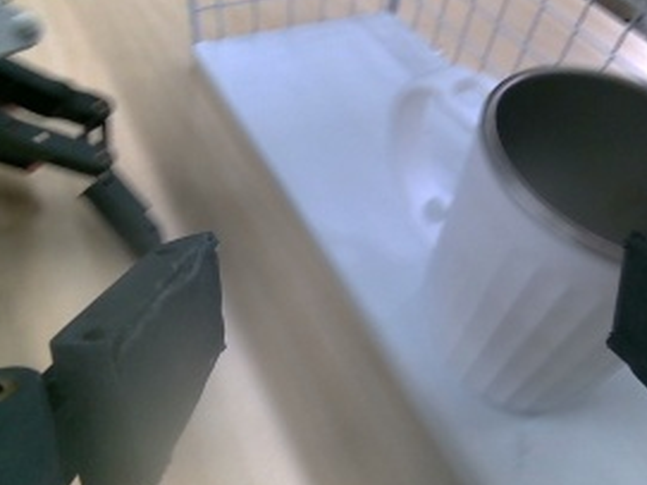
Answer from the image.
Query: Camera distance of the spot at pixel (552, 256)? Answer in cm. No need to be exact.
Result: About 15 cm
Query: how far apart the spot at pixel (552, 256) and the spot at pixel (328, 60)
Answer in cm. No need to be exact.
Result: About 26 cm
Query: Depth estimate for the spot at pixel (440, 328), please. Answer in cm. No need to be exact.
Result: About 22 cm
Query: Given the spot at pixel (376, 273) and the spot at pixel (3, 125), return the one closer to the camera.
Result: The spot at pixel (3, 125)
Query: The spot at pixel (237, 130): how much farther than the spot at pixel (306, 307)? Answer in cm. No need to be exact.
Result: About 7 cm
